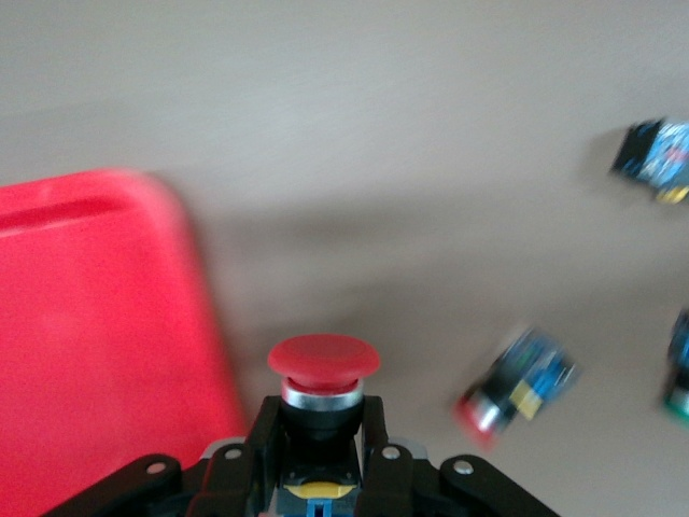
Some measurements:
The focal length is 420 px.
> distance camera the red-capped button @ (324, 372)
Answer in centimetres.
I'd say 14.2 centimetres.
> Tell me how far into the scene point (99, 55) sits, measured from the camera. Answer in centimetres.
I'd say 23.6 centimetres.
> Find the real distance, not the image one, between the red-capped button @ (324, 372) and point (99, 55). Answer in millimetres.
roughly 225 millimetres
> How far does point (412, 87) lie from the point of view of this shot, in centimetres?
It's about 25.2 centimetres away.
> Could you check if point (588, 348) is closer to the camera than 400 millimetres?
yes
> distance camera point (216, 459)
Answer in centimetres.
I'd say 11.4 centimetres.
